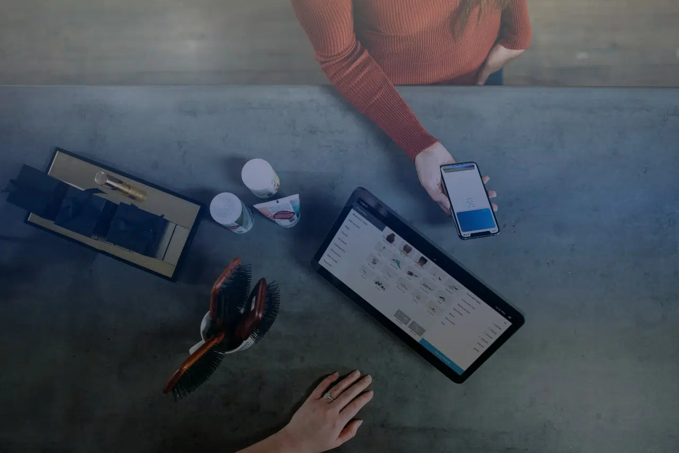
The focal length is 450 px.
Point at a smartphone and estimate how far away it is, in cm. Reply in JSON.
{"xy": [468, 201], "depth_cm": 82.8}
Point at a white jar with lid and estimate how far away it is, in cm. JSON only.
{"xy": [232, 213], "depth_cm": 80.6}
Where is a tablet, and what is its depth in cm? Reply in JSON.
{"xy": [414, 288], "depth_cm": 79.4}
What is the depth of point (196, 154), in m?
0.935
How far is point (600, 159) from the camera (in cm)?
89.9
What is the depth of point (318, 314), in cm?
89.0
